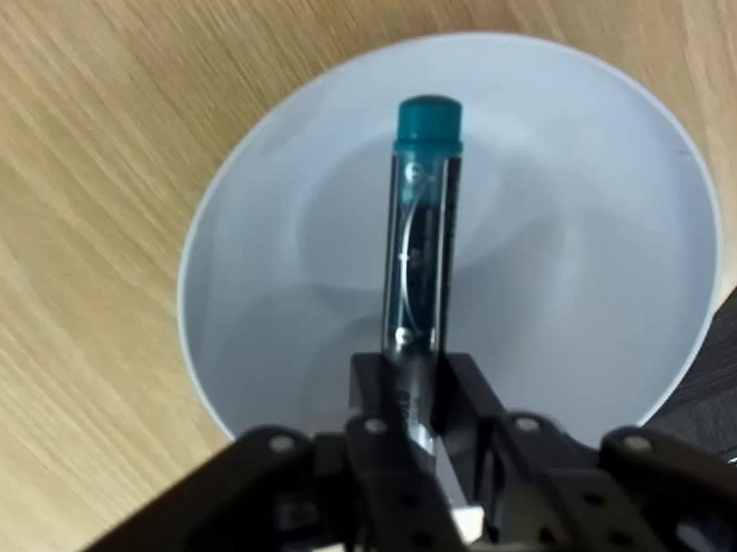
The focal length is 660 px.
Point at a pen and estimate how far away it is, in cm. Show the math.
Pixel: (419, 244)
Opposite edges: (386, 272), (448, 277)
Size in the image = √((448 − 386)² + (277 − 272)²) = 62 px
True size ≈ 1.4 cm
Depth = focal length × true size ÷ size in the image = 660 × 1.4 ÷ 62 = 14.9 cm
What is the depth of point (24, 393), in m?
0.301
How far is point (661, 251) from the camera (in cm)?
22.3
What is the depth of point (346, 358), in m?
0.278
